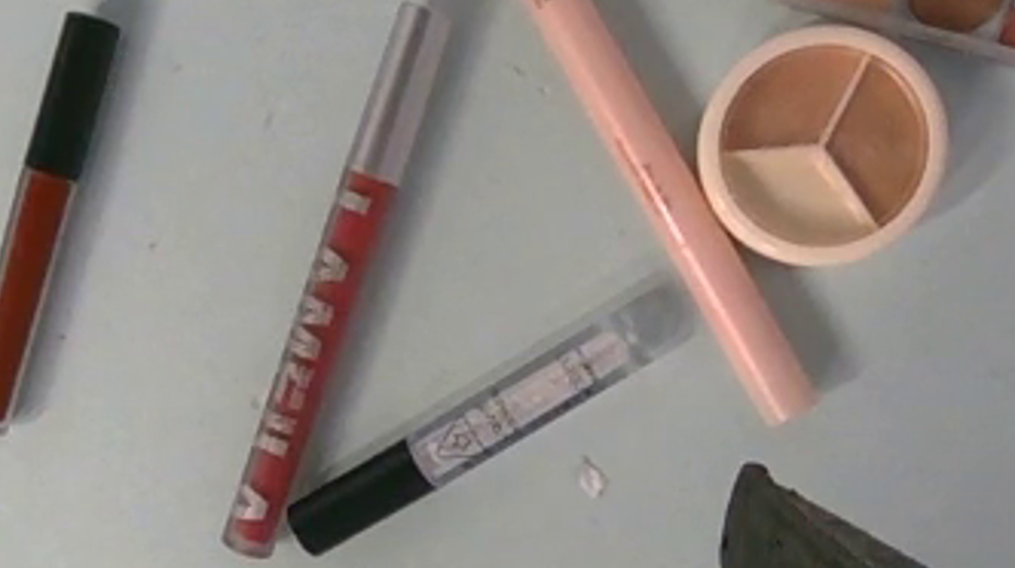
If this photo were printed on thin paper and held up to a light, would the red gloss tube at x=380, y=157 look to the right or left of the round compact at x=820, y=135 when seen from the back? Return JSON.

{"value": "right"}

After releasing the red gloss tube at x=380, y=157, which way in the camera image should the wrist move to get to the round compact at x=820, y=135, left or right? Return JSON.

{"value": "right"}

